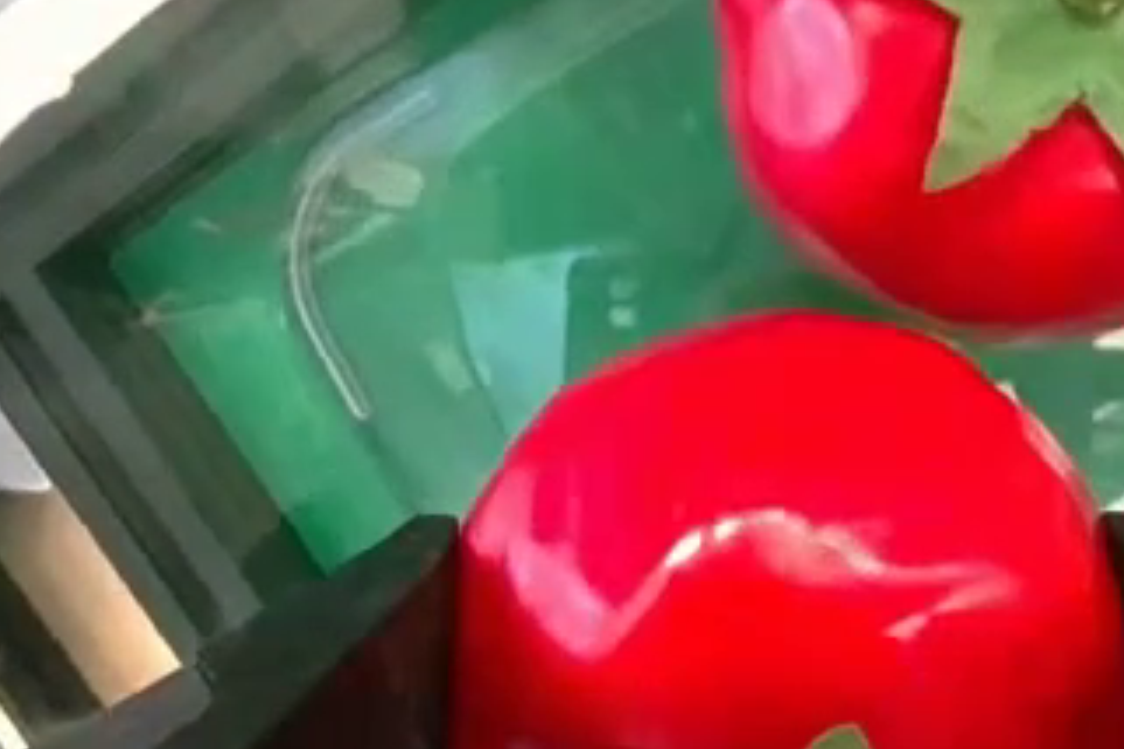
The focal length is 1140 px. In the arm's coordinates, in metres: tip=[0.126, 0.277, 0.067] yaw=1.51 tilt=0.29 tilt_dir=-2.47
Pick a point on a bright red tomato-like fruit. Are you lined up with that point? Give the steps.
Bright red tomato-like fruit: at (779, 621)
Spot straight below the gripper: (785, 579)
Gap right in the image ≈ 0.002 m
Gap up in the image ≈ 0.005 m, after correcting for the viewing angle (in raw pixels, the point is below the landing spot)
Image right, in the arm's axes = (cos(yaw), sin(yaw)) = (cos(1.51), sin(1.51)) = (0.061, 0.998)
Image up, in the arm's axes = (-sin(yaw), cos(yaw)) = (-0.998, 0.061)
Move = gap right * image right + gap up * image up = 0.002 * (0.061, 0.998) + 0.005 * (-0.998, 0.061) = (-0.005, 0.002) m
Goal = tip + move = (0.126, 0.277) + (-0.005, 0.002) = (0.121, 0.279) m
Distance to move = sqrt((-0.005)^2 + 0.002^2) = 0.005 m
Lined up (within 0.02 m)? 0.005 < 0.02, so yes
